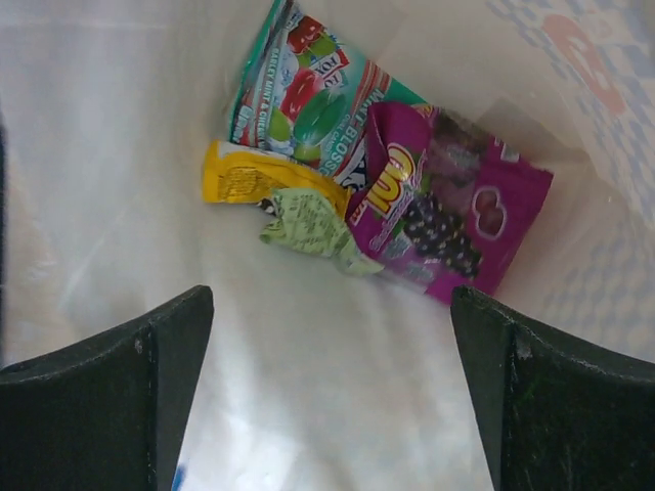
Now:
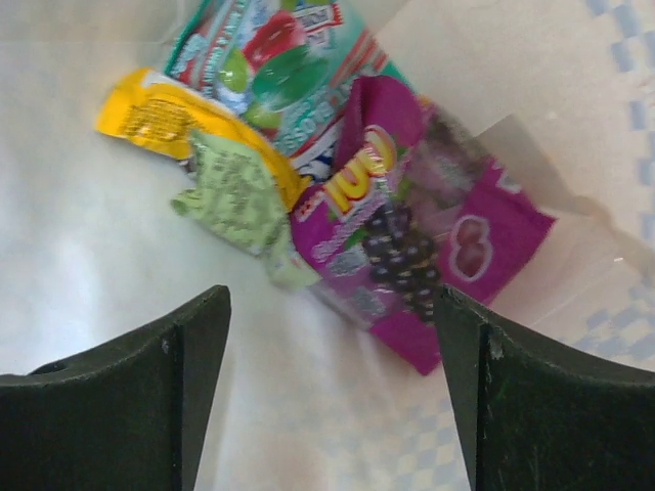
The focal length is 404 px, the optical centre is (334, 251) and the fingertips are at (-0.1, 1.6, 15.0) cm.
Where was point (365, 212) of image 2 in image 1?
[401, 208]
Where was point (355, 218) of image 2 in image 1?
[395, 214]
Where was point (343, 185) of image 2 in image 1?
[380, 192]
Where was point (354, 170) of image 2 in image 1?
[385, 180]
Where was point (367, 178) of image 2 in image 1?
[396, 184]
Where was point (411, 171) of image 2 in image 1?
[429, 166]
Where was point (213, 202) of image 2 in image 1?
[293, 231]
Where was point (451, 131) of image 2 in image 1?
[454, 122]
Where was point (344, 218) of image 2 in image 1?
[386, 216]
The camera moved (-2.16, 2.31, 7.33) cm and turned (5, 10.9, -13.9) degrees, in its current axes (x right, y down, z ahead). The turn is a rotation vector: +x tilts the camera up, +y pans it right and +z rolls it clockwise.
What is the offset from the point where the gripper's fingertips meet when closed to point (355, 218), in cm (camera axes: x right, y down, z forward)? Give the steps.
Same point in image 1: (395, 214)
Lens distortion: small
Without the rotation = (395, 214) rotated by (-5, -10.9, 13.9) degrees = (321, 256)
Disparity in y = 256 - 218 = 38 px
Pixels from centre = 256 - 251 = 5 px
Depth = (focal length * move down - pixels from centre * move ahead) / disparity = (404 * 2.31 - 5 * 7.33) / 38 = (933.24 - 36.65) / 38 = 896.59 / 38 = 23.6 cm
Right of the camera = (x - centre x) * depth / focal length = (355 - 334) * 23.6 / 404 = 1.2 cm
Down from the camera = (y - centre y) * depth / focal length = (218 - 251) * 23.6 / 404 = -1.9 cm
Offset = (right, down, depth) - fingertips = (1.2, -1.9, 23.6) - (-0.1, 1.6, 15.0) = (1.3, -3.5, 8.6) cm
Would the fingertips close on that exact spot? no
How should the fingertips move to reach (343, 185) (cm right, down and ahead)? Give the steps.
Same point in image 1: (380, 192)
Lens distortion: small
Without the rotation = (380, 192) rotated by (-5, -10.9, 13.9) degrees = (312, 231)
Disparity in y = 231 - 185 = 46 px
Pixels from centre = 231 - 251 = -20 px
Depth = (focal length * move down - pixels from centre * move ahead) / disparity = (404 * 2.31 - (-20) * 7.33) / 46 = (933.24 - (-146.6)) / 46 = 1079.84 / 46 = 23.5 cm
Right of the camera = (x - centre x) * depth / focal length = (343 - 334) * 23.5 / 404 = 0.5 cm
Down from the camera = (y - centre y) * depth / focal length = (185 - 251) * 23.5 / 404 = -3.8 cm
Offset = (right, down, depth) - fingertips = (0.5, -3.8, 23.5) - (-0.1, 1.6, 15.0) = (0.6, -5.4, 8.5) cm
Would the fingertips close on that exact spot? no
